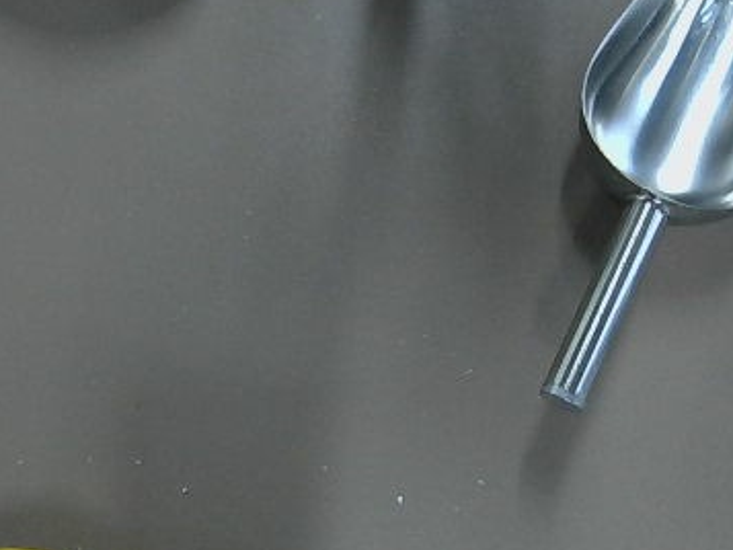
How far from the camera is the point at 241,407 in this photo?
16.96 inches

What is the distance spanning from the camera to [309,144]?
453 millimetres

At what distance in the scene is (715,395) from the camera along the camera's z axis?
42.8 centimetres

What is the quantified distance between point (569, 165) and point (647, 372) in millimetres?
102

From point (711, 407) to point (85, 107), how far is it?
32.4 centimetres

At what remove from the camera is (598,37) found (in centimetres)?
46.0

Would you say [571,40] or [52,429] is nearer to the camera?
[52,429]

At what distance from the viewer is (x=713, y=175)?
0.42 metres

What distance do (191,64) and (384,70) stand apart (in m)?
0.09

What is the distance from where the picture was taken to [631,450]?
0.42m

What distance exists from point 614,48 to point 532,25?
0.05 m

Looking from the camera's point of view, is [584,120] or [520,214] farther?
[520,214]

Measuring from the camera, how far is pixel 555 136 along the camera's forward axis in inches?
17.76

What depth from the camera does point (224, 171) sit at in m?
0.45

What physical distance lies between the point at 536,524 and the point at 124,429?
0.627ft

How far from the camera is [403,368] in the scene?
1.419 feet

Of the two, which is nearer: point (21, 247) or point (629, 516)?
point (629, 516)

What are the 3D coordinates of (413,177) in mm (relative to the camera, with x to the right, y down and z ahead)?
(22, -46, 449)

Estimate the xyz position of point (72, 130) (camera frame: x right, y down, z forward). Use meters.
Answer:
(-0.141, -0.070, 0.457)

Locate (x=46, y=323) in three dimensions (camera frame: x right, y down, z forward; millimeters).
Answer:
(-150, 23, 440)

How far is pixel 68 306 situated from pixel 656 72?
0.29 meters
